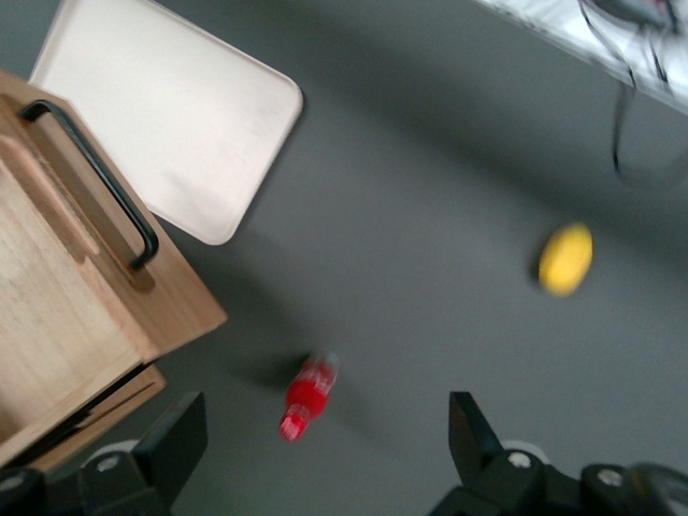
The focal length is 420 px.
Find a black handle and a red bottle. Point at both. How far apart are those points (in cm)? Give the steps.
Black handle: pixel (152, 241), depth ≈ 32.3 cm
Red bottle: pixel (309, 389), depth ≈ 52.0 cm
Difference in the image plane ≈ 20.6 cm
Depth difference = 52.0 - 32.3 = 19.7 cm
Distance = √(difference in the image plane² + depth difference²) = √(20.6² + 19.7²) = 28.5 cm
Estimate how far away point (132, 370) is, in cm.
32.2
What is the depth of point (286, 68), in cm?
59.7
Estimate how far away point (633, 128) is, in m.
0.572
